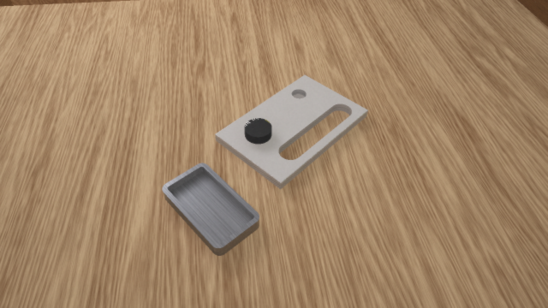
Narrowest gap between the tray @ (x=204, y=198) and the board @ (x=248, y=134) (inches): 1.3 inches
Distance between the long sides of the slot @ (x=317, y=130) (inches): 0.9 inches
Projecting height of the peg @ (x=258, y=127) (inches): 0.4 inches
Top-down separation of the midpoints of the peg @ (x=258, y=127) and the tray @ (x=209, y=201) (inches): 3.8 inches
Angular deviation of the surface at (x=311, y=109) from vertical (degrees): 90 degrees
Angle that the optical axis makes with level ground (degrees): 48 degrees
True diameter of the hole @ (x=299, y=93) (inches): 0.7 inches
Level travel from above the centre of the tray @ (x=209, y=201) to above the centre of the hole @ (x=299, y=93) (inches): 6.9 inches
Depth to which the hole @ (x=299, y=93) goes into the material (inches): 0.3 inches
